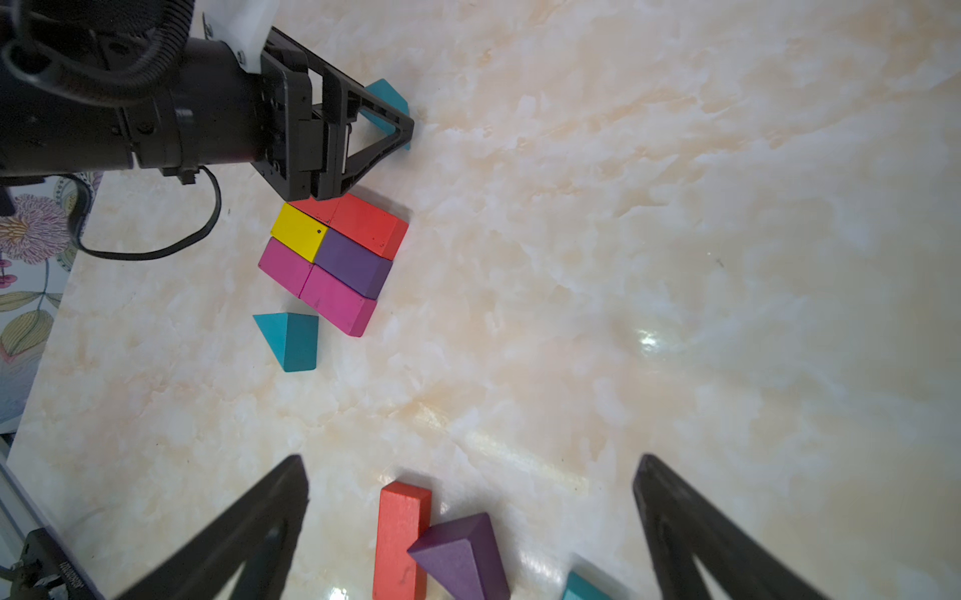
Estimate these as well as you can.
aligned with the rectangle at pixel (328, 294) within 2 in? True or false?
false
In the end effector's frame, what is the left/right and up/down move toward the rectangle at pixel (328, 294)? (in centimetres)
left by 11.0; down by 3.1
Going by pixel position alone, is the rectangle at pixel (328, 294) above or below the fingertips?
above
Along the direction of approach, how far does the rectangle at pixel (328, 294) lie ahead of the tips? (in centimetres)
16.4
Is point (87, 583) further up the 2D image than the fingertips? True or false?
false
